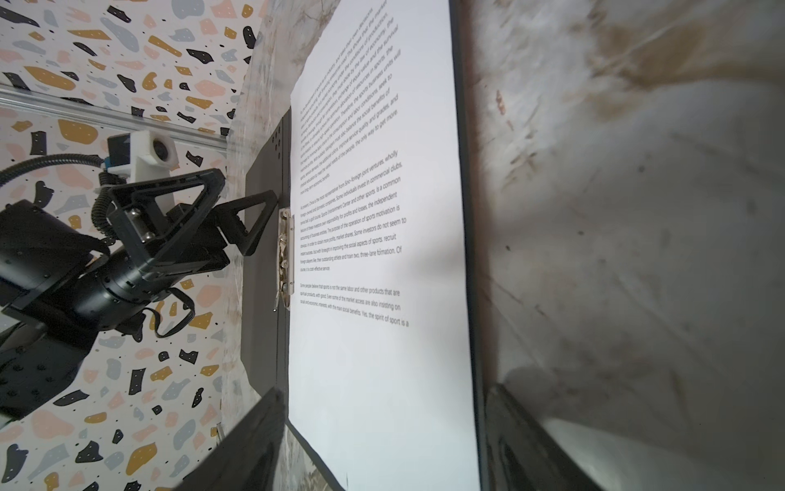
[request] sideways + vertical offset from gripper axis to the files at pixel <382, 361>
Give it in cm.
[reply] To line the gripper up with the files at pixel <382, 361> in its own frame, it should move 0.1 centimetres to the left and 3.0 centimetres down.
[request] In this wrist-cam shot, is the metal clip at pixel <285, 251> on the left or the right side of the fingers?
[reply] I'd say left.
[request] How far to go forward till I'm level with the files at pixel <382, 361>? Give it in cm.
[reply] 4.2 centimetres from the fingertips.
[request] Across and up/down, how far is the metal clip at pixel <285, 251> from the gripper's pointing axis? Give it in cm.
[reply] Shift 10.3 centimetres to the left and 4.8 centimetres down.
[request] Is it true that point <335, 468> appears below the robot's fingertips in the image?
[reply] Yes.
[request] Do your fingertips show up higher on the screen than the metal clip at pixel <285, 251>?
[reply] No.
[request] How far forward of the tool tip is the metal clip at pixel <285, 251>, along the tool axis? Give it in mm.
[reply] Still 192 millimetres.
